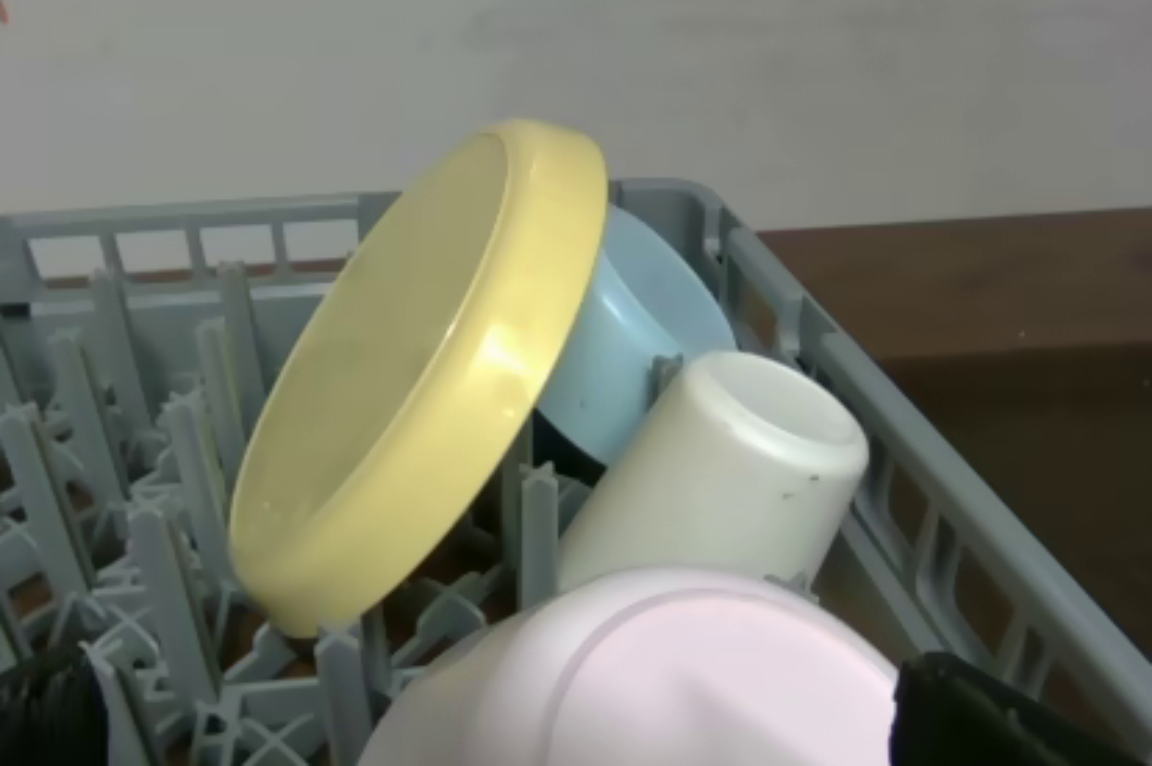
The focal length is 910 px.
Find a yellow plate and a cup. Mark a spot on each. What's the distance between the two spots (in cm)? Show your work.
Yellow plate: pixel (431, 339), depth ≈ 23.0 cm
Cup: pixel (723, 495), depth ≈ 24.3 cm
Offset in the image plane ≈ 8.8 cm
Depth offset = 24.3 - 23.0 = 1.3 cm
Total distance = √(offset in the image plane² + depth offset²) = √(8.8² + 1.3²) = 8.9 cm
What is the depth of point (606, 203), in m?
0.242
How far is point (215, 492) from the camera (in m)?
0.304
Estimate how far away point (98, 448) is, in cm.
36.6
